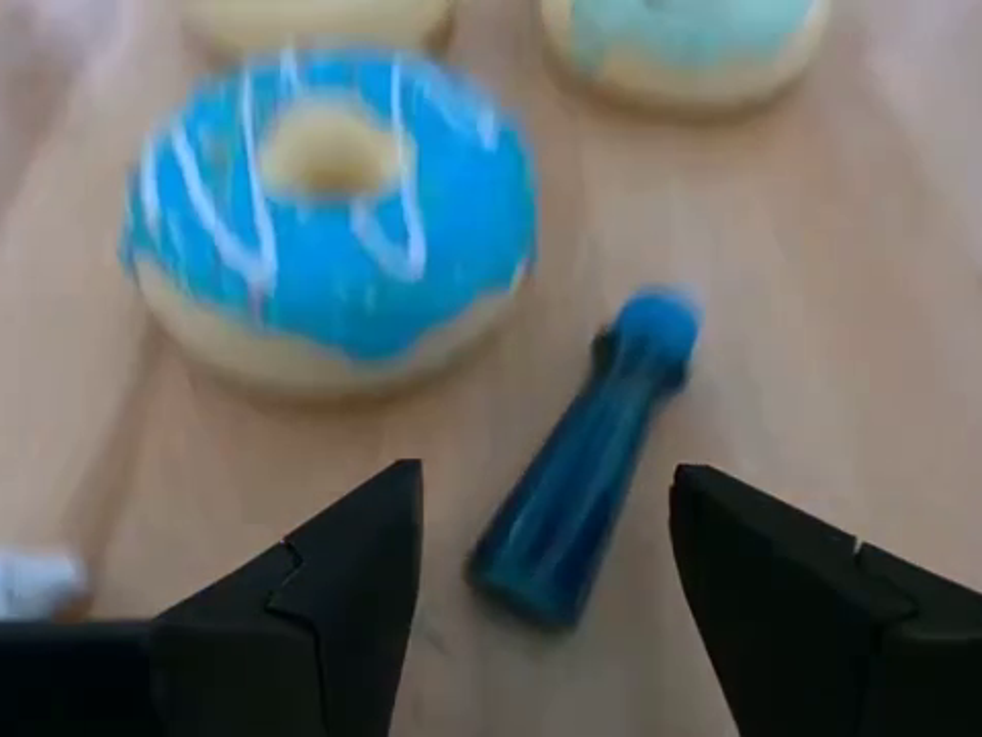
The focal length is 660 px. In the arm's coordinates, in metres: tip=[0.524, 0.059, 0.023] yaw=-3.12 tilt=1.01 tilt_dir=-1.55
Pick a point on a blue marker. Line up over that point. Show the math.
Blue marker: at (590, 465)
Spot straight below the gripper: (544, 483)
Error right in the image ≈ 0.007 m
Error up in the image ≈ 0.002 m
Image right, in the arm's axes = (cos(yaw), sin(yaw)) = (cos(-3.12), sin(-3.12)) = (-1.000, -0.022)
Image up, in the arm's axes = (-sin(yaw), cos(yaw)) = (0.022, -1.000)
Move = error right × image right + error up × image up = 0.007 × (-1.000, -0.022) + 0.002 × (0.022, -1.000) = (-0.007, -0.002) m
Target = tip + move = (0.524, 0.059) + (-0.007, -0.002) = (0.517, 0.057) m
Distance to move = √((-0.007)² + (-0.002)²) = 0.007 m
Lined up before moving (within 0.02 m)? 0.007 < 0.02, so yes
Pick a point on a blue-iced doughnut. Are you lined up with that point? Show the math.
Blue-iced doughnut: at (328, 213)
Spot straight below the gripper: (544, 483)
Error right in the image ≈ -0.038 m
Error up in the image ≈ 0.043 m
Image right, in the arm's axes = (cos(yaw), sin(yaw)) = (cos(-3.12), sin(-3.12)) = (-1.000, -0.022)
Image up, in the arm's axes = (-sin(yaw), cos(yaw)) = (0.022, -1.000)
Move = error right × image right + error up × image up = -0.038 × (-1.000, -0.022) + 0.043 × (0.022, -1.000) = (0.039, -0.042) m
Target = tip + move = (0.524, 0.059) + (0.039, -0.042) = (0.563, 0.017) m
Distance to move = √(0.039² + (-0.042)²) = 0.057 m
Lined up (within 0.02 m)? 0.057 ≥ 0.02, so no
